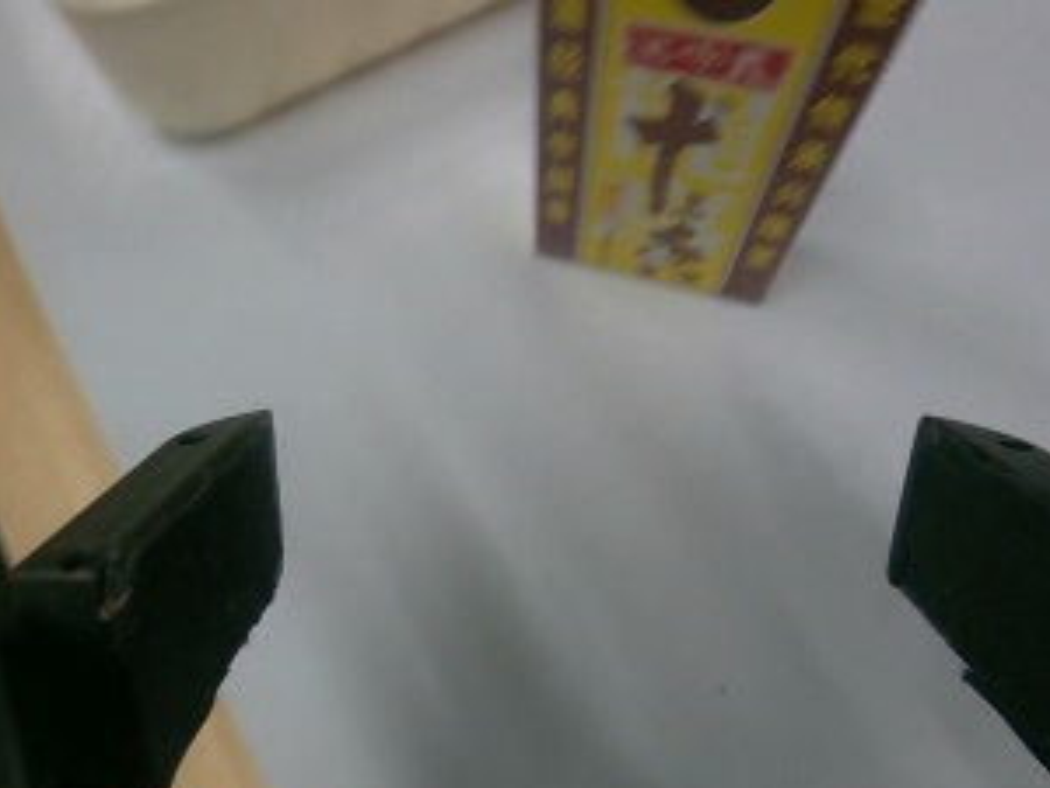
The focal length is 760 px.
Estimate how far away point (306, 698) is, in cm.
15.7
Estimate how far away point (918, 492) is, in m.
0.093
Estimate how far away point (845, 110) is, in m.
0.134
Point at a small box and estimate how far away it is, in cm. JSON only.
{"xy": [705, 92], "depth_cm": 13.8}
